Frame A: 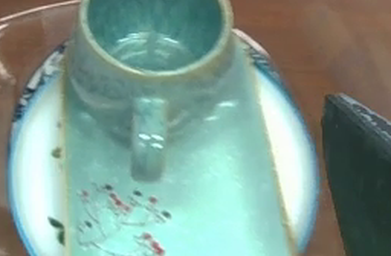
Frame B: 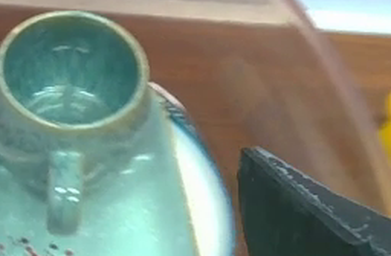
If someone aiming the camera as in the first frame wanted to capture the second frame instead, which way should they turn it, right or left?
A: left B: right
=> B
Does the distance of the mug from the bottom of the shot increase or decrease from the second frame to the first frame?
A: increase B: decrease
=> A
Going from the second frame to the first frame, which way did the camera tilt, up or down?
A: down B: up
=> A
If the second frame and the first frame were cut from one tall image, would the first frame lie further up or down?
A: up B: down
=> B
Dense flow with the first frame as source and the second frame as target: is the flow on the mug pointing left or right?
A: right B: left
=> B
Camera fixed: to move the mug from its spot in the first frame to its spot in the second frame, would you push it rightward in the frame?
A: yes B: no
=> B
